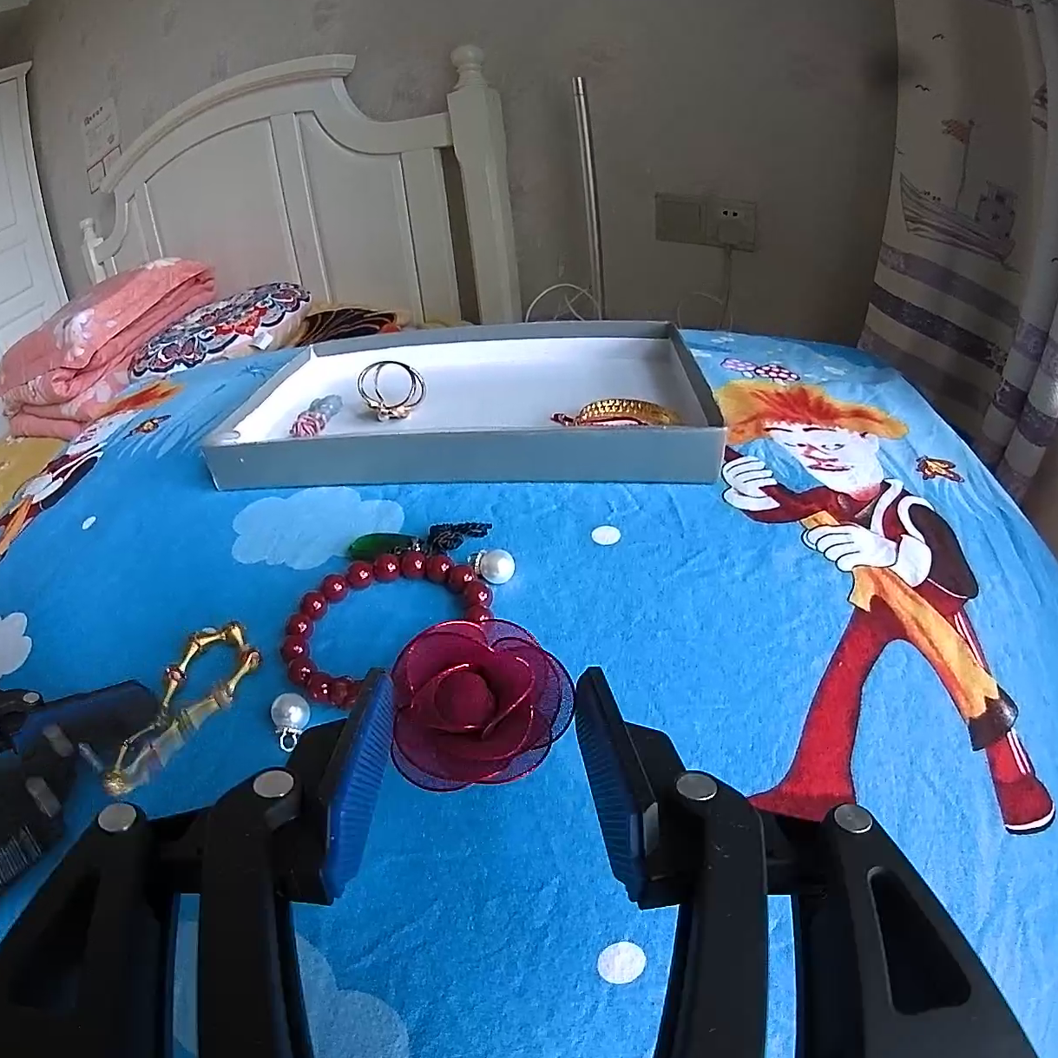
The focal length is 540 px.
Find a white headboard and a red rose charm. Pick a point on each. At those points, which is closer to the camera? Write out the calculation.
White headboard: pixel (265, 177), depth ≈ 90.7 cm
Red rose charm: pixel (482, 702), depth ≈ 11.0 cm
Compare the depths: 11.0 < 90.7
Answer: red rose charm
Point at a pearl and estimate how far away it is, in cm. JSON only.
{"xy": [496, 565], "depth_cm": 20.9}
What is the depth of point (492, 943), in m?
0.11
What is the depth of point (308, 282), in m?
1.06
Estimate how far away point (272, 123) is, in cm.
80.6
